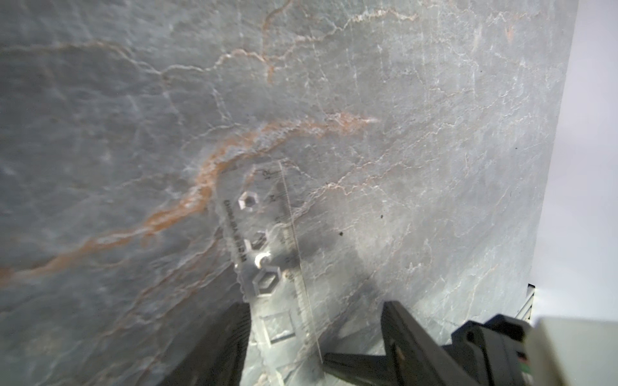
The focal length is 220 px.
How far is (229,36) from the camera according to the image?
0.080m

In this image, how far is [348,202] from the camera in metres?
0.125

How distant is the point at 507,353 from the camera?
0.094m

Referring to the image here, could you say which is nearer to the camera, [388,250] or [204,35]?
[204,35]

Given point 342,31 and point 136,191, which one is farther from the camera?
point 342,31

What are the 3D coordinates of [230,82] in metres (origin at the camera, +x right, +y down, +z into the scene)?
(-0.030, -0.038, 0.082)

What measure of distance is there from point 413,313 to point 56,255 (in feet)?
0.720

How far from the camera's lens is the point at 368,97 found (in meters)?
0.123

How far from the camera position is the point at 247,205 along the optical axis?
92 millimetres

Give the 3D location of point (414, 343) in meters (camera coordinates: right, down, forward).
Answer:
(0.032, 0.043, 0.066)

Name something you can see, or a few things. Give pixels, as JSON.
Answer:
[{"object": "clear straight plastic ruler", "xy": [267, 253]}]

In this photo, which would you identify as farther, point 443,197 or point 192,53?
point 443,197

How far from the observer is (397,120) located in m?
0.140

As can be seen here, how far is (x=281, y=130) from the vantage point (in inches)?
3.79

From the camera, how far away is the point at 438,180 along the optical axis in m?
0.179

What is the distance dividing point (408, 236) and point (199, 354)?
5.78 inches

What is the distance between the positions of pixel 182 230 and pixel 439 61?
0.190 meters

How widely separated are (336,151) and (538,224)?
583 mm
